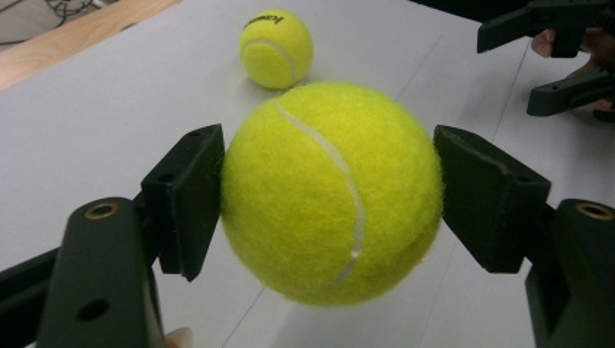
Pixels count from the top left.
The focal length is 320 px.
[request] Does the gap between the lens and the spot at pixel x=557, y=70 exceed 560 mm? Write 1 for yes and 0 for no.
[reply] 0
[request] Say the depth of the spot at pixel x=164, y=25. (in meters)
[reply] 0.358 m.
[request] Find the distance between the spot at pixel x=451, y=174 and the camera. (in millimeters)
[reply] Estimated at 99 mm.
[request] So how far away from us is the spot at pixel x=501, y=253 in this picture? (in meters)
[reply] Its depth is about 0.083 m.
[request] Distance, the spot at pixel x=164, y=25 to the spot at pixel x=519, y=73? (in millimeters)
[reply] That's roughly 401 mm.
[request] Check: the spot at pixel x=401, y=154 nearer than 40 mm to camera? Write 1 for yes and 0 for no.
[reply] 0
